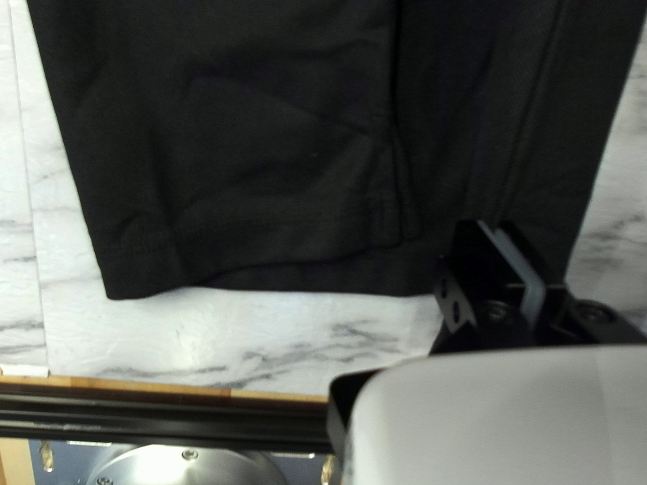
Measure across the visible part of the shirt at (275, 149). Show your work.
True size ≈ 21.8 cm
Opposite edges: (66, 149), (602, 149)
Size in pixels = 602 − 66 = 536 px
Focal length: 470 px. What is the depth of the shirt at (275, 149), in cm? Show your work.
Distance = focal length × true size ÷ size in pixels = 470 × 21.8 ÷ 536 = 19.1 cm
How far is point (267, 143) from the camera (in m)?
0.19
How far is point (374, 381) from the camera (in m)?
0.08
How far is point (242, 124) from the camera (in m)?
0.19
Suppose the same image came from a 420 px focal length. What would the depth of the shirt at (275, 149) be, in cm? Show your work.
Distance = focal length × true size ÷ size in pixels = 420 × 21.8 ÷ 536 = 17.1 cm
